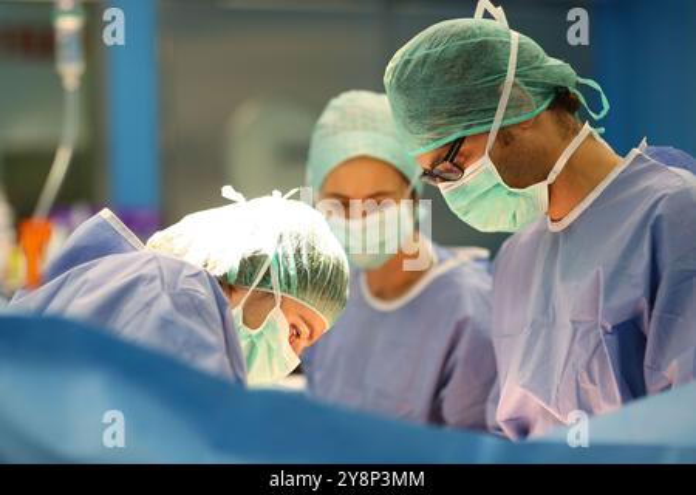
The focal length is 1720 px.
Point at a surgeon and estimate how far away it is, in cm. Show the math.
Location: (396, 283)
Edges: (344, 95), (433, 423)
Size in the image = sqrt((433 - 344)**2 + (423 - 95)**2) = 340 px
Actual size ~ 54.7 cm
Distance = focal length * actual size / size in the image = 1720 * 54.7 / 340 = 276.7 cm
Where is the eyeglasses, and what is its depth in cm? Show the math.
Location: (444, 167)
Edges: (430, 184), (464, 136)
Size in the image = sqrt((464 - 430)**2 + (184 - 136)**2) = 59 px
Actual size ~ 7.7 cm
Distance = focal length * actual size / size in the image = 1720 * 7.7 / 59 = 224.5 cm
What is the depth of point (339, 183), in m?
2.756
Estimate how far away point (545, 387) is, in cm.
224.9
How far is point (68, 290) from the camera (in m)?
2.003
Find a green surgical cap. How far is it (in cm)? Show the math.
Location: (469, 82)
Edges: (387, 93), (593, 81)
Size in the image = sqrt((593 - 387)**2 + (93 - 81)**2) = 206 px
Actual size ~ 26.2 cm
Distance = focal length * actual size / size in the image = 1720 * 26.2 / 206 = 218.8 cm
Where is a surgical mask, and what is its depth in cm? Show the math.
Location: (491, 186)
Edges: (486, 231), (518, 34)
Size in the image = sqrt((518 - 486)**2 + (231 - 34)**2) = 200 px
Actual size ~ 26.3 cm
Distance = focal length * actual size / size in the image = 1720 * 26.3 / 200 = 226.2 cm
